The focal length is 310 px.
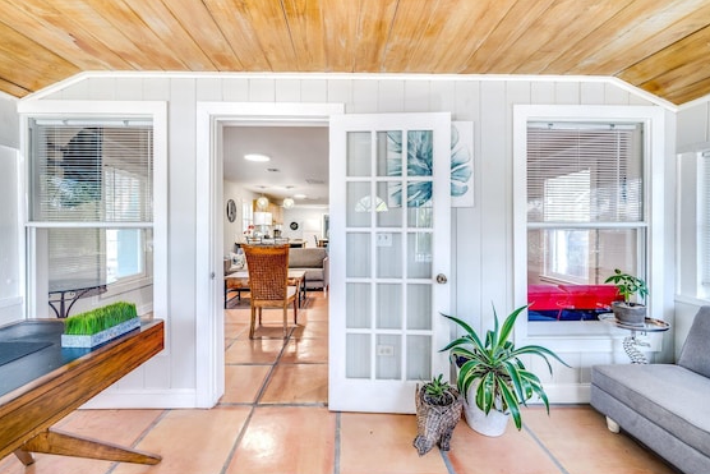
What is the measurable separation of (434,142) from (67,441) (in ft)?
8.09

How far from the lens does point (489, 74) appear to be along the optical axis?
213 centimetres

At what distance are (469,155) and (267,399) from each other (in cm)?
225

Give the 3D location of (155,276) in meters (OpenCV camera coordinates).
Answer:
(-1.36, 0.27, 2.07)

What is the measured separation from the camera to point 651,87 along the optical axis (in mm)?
2121

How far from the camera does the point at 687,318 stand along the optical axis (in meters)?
2.20

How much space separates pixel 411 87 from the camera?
2.14 metres

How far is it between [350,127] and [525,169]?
1240 mm

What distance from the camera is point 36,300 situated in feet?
6.86

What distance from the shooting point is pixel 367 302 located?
216cm

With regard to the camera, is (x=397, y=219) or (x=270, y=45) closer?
(x=270, y=45)

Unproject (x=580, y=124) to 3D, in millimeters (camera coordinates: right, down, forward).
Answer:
(1612, -811, 2267)

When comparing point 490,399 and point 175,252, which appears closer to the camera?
point 490,399

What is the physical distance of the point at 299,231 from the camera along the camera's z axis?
1310 cm

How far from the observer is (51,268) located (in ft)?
7.00

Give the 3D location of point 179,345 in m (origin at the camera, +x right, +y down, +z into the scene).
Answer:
(-1.21, 0.74, 2.11)

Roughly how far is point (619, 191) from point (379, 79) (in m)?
1.89

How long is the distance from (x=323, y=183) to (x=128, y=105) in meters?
5.30

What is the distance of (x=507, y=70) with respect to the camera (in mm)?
2079

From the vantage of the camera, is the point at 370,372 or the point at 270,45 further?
the point at 370,372

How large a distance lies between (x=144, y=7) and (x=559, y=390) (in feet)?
11.1
